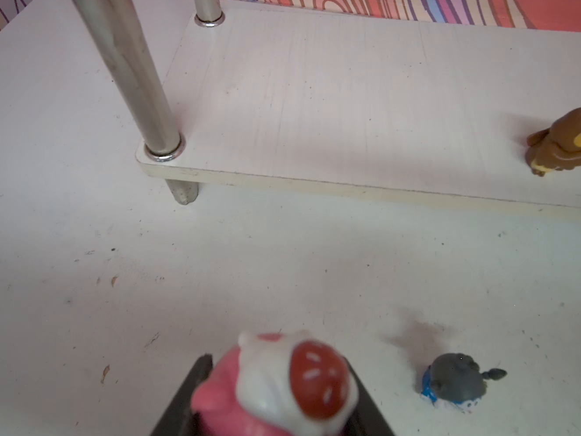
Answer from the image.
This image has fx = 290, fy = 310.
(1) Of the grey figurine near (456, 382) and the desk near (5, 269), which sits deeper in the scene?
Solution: It's the desk.
